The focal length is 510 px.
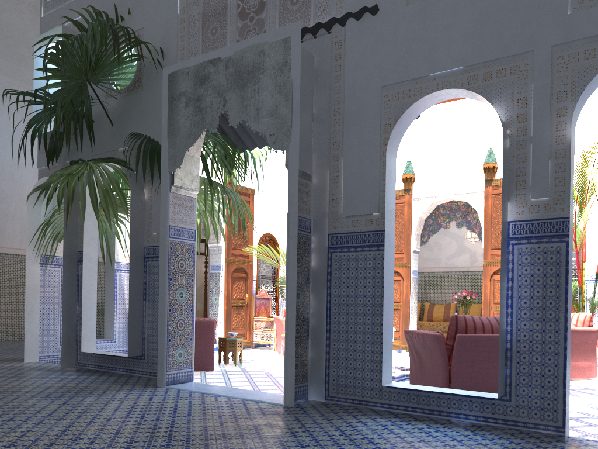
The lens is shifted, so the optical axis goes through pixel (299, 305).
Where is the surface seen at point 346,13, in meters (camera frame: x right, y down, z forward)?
(0.30, -1.86, 3.26)

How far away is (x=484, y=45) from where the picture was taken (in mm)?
2821

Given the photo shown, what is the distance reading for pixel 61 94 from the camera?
13.2 feet

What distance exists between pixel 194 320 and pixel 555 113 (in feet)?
9.17

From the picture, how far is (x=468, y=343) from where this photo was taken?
346 cm

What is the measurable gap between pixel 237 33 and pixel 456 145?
4640mm

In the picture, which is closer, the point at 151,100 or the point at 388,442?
the point at 388,442

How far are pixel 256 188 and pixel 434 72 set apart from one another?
5578mm

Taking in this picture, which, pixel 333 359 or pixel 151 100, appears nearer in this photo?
pixel 333 359

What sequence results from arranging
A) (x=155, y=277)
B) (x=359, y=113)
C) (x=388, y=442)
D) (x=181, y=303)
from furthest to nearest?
(x=155, y=277)
(x=181, y=303)
(x=359, y=113)
(x=388, y=442)

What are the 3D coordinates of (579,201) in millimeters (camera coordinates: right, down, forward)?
(3122, -1156, 5692)

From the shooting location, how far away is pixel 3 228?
25.3ft

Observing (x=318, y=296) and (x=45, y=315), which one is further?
(x=45, y=315)

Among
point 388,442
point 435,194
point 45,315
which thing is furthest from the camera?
point 435,194

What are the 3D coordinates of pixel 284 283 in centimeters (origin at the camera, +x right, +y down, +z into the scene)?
(-24, -37, 854)

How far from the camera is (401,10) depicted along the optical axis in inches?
122

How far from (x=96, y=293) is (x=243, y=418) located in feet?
8.41

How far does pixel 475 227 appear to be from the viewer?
7639 millimetres

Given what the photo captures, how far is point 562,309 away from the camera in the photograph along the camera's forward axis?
260 centimetres

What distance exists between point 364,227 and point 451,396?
115 cm

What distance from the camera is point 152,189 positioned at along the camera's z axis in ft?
14.2

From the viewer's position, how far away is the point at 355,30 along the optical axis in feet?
10.7

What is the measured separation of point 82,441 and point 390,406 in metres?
1.73
